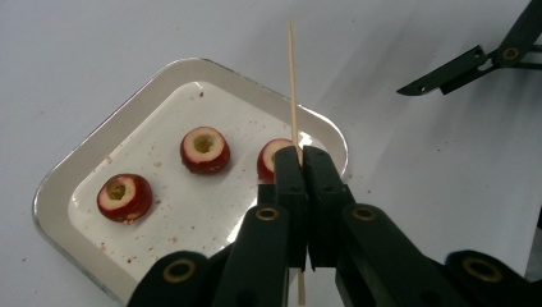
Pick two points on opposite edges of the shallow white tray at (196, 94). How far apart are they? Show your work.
Real size ≈ 15.2 cm
Edge pixels: (76, 265), (267, 89)
Size in the image = √((267 - 76)² + (265 - 89)²) = 260 px
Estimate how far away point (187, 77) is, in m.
0.215
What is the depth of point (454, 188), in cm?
17.8
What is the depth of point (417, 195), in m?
0.177
